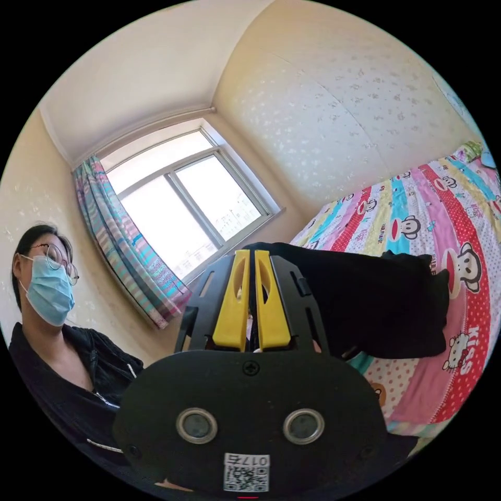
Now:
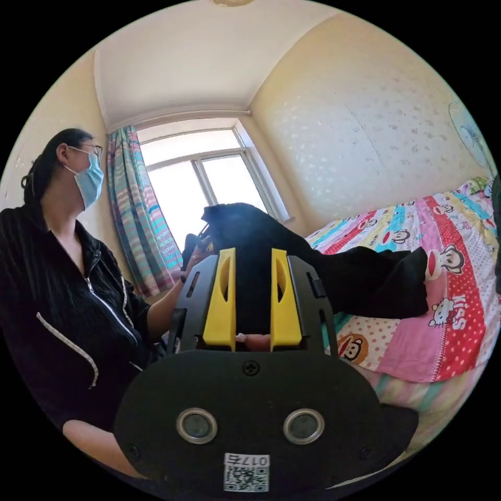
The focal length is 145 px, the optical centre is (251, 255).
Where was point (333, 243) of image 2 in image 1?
[335, 238]
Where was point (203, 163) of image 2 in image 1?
[177, 173]
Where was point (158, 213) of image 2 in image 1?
[143, 242]
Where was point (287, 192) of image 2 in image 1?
[272, 183]
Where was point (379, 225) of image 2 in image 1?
[380, 208]
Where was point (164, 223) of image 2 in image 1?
[152, 251]
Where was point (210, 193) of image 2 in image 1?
[191, 204]
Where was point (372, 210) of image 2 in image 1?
[367, 187]
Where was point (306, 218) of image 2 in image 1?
[298, 207]
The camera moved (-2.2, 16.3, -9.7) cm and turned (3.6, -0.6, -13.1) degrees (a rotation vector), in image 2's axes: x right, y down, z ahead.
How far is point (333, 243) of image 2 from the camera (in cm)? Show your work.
In image 1: (335, 238)
Lens distortion: too large to triangulate
Depth ≈ 98.6 cm
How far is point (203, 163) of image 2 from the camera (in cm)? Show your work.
In image 1: (177, 173)
Lens distortion: too large to triangulate
Depth ≈ 188.1 cm
